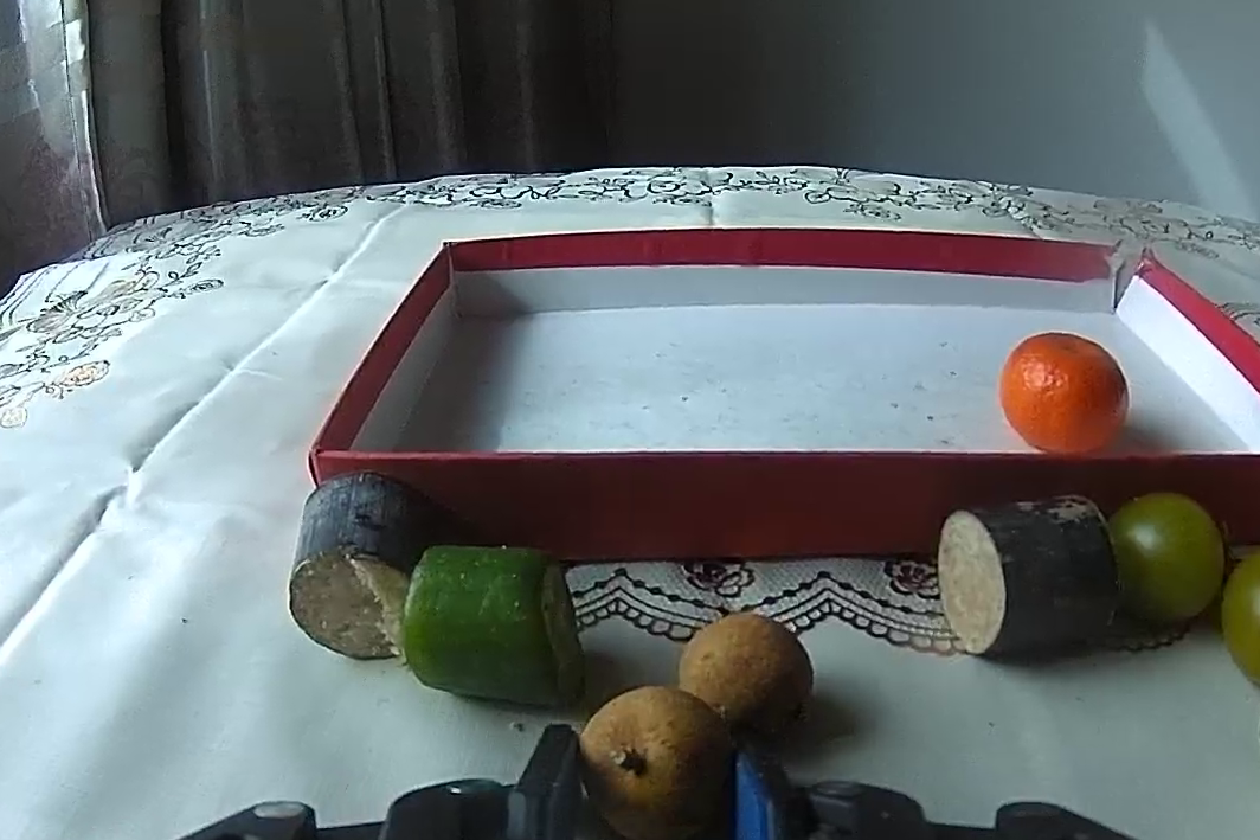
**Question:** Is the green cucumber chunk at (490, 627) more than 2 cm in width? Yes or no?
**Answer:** yes

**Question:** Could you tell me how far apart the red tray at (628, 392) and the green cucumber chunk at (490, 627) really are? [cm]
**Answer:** 15.2

